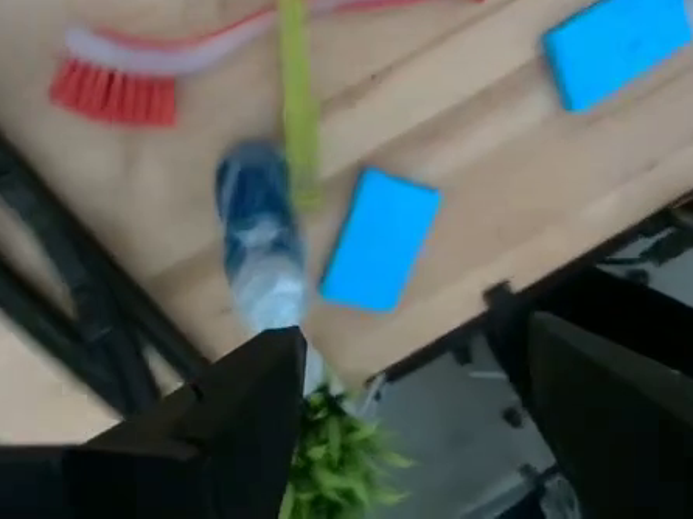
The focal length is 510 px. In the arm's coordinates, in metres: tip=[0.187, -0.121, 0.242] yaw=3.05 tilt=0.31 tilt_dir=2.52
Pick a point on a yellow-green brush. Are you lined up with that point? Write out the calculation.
Yellow-green brush: at (294, 92)
Where the gripper would land: (278, 93)
Error right in the image ~ 0.009 m
Error up in the image ~ 0.003 m
Image right, in the arm's axes = (cos(yaw), sin(yaw)) = (cos(3.05), sin(3.05)) = (-0.996, 0.091)
Image up, in the arm's axes = (-sin(yaw), cos(yaw)) = (-0.091, -0.996)
Move = error right * image right + error up * image up = 0.009 * (-0.996, 0.091) + 0.003 * (-0.091, -0.996) = (-0.009, -0.002) m
Goal = tip + move = (0.187, -0.121) + (-0.009, -0.002) = (0.178, -0.123) m
Length of the move = sqrt((-0.009)**2 + (-0.002)**2) = 0.009 m
Lined up (within 0.02 m)? 0.009 < 0.02, so yes
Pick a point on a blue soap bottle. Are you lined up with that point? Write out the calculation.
Blue soap bottle: at (258, 238)
Where the gripper would land: (278, 93)
Error right in the image ~ -0.026 m
Error up in the image ~ -0.038 m
Image right, in the arm's axes = (cos(yaw), sin(yaw)) = (cos(3.05), sin(3.05)) = (-0.996, 0.091)
Image up, in the arm's axes = (-sin(yaw), cos(yaw)) = (-0.091, -0.996)
Move = error right * image right + error up * image up = -0.026 * (-0.996, 0.091) + (-0.038) * (-0.091, -0.996) = (0.029, 0.035) m
Goal = tip + move = (0.187, -0.121) + (0.029, 0.035) = (0.216, -0.086) m
Length of the move = sqrt(0.029**2 + 0.035**2) = 0.045 m
Lined up (within 0.02 m)? 0.045 >= 0.02, so no
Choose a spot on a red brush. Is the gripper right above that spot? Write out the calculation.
Red brush: at (174, 66)
Where the gripper would land: (278, 93)
Error right in the image ~ -0.057 m
Error up in the image ~ 0.023 m
Image right, in the arm's axes = (cos(yaw), sin(yaw)) = (cos(3.05), sin(3.05)) = (-0.996, 0.091)
Image up, in the arm's axes = (-sin(yaw), cos(yaw)) = (-0.091, -0.996)
Move = error right * image right + error up * image up = -0.057 * (-0.996, 0.091) + 0.023 * (-0.091, -0.996) = (0.055, -0.028) m
Goal = tip + move = (0.187, -0.121) + (0.055, -0.028) = (0.242, -0.149) m
Length of the move = sqrt(0.055**2 + (-0.028)**2) = 0.062 m
Lined up (within 0.02 m)? 0.062 >= 0.02, so no
